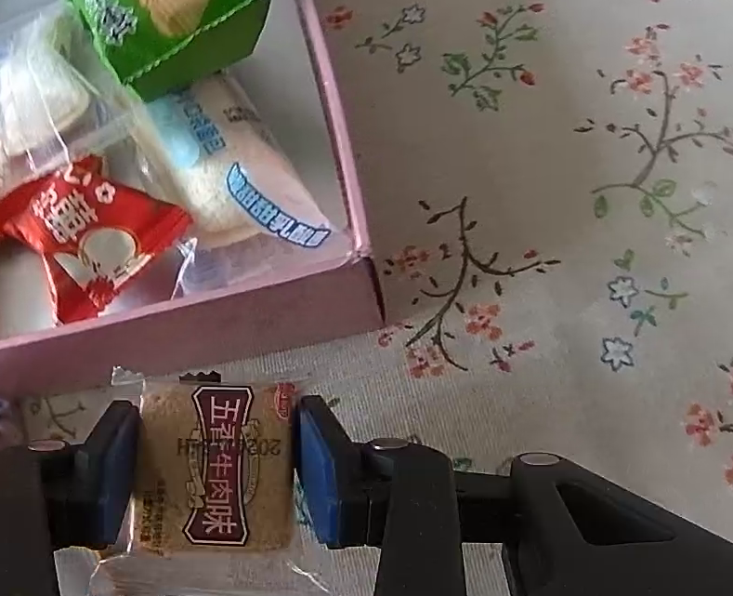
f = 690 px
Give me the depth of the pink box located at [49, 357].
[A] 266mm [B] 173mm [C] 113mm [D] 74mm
[B]
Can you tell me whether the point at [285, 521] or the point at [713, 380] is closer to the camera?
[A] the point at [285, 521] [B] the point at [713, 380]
[A]
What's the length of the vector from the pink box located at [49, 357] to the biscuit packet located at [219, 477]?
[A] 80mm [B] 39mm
[A]
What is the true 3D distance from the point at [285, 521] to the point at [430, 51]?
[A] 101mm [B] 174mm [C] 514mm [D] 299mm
[B]
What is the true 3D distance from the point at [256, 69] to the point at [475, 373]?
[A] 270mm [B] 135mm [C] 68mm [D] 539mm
[B]
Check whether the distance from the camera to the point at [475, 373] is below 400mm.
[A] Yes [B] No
[A]
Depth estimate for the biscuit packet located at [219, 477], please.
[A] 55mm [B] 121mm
[B]
